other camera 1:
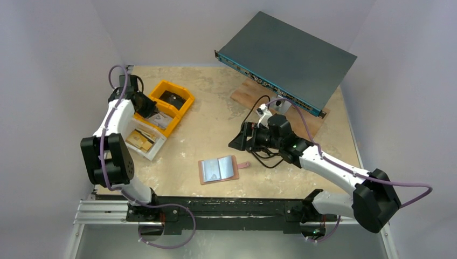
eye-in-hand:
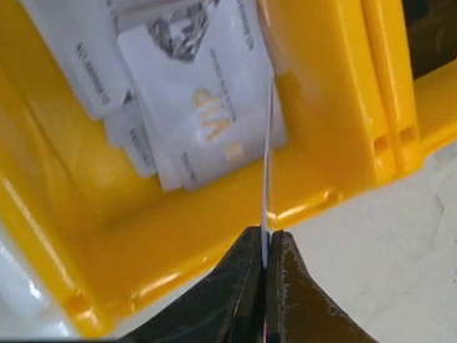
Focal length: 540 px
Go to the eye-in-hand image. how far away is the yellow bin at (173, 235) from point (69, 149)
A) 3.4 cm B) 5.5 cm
B)
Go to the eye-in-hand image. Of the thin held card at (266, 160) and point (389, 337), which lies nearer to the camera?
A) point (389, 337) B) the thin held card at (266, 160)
B)
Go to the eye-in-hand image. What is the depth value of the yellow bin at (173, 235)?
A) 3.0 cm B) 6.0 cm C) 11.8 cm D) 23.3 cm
D)
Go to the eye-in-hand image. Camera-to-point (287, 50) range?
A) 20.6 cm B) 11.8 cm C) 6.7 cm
A)
